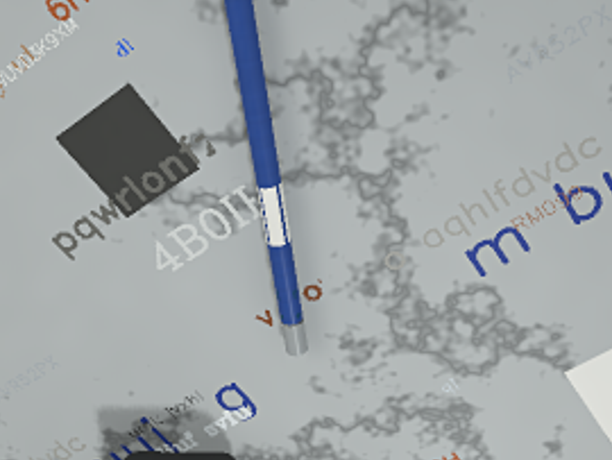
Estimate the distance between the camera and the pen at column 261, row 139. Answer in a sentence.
Looking through the camera, the pen at column 261, row 139 is about 25.2 cm away.
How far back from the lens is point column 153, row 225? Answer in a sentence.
Measured from the camera, point column 153, row 225 is 27.4 cm away.
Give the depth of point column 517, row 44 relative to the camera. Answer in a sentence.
The camera sees point column 517, row 44 at a depth of 24.6 cm.
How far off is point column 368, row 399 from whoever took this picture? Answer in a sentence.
Measured from the camera, point column 368, row 399 is 30.8 cm away.
